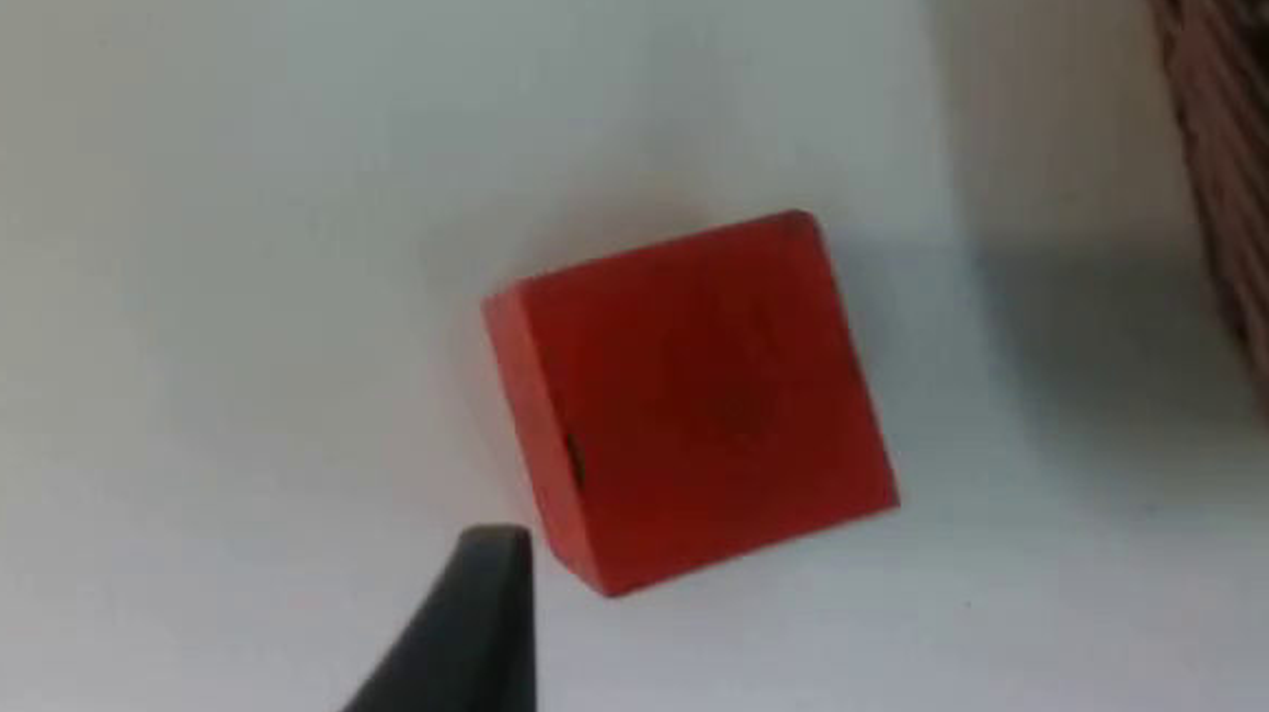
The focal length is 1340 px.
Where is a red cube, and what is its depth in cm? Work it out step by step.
Position in the image: (689, 399)
Edge pixels: (645, 247), (733, 554)
Size in the image = √((733 − 645)² + (554 − 247)²) = 319 px
Physical size ≈ 4.8 cm
Depth = focal length × physical size / size in the image = 1340 × 4.8 / 319 = 20.2 cm
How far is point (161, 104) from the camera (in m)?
0.242
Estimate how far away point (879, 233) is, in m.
0.263
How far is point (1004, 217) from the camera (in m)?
0.268
